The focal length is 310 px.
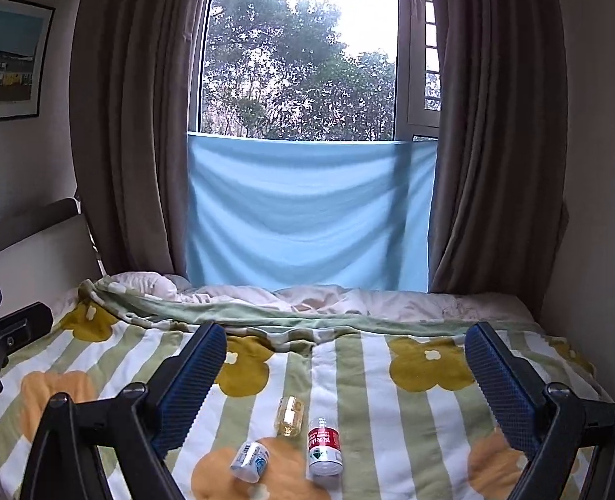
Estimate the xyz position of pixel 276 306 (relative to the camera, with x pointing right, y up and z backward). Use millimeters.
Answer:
(-96, -171, -929)

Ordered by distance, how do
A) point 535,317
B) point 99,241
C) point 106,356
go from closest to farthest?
point 106,356
point 535,317
point 99,241

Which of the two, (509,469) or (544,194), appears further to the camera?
(544,194)

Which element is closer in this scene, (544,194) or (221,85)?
(544,194)

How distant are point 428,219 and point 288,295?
23.97 inches

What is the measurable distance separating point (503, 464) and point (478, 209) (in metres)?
0.777

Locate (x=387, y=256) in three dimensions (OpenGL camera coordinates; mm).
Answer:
(318, -28, -1205)

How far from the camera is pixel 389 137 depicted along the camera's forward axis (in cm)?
110.0

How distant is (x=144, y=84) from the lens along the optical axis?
91.7 centimetres

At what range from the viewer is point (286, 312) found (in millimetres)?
895

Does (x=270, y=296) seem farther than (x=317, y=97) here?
No

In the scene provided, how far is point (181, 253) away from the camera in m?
1.157

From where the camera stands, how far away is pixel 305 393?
654 millimetres

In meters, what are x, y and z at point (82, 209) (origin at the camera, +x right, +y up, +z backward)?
(-0.941, 0.157, -1.020)

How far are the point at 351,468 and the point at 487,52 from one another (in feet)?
3.788

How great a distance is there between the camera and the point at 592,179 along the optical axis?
0.619m

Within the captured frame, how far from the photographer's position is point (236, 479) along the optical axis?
0.446 m

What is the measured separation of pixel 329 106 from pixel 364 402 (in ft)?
3.275

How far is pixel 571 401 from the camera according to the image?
0.054 metres

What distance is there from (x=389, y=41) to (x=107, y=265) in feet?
4.680

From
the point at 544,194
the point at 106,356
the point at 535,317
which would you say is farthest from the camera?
the point at 535,317

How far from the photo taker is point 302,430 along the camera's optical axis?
1.864ft

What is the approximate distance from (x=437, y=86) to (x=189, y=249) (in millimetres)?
1163
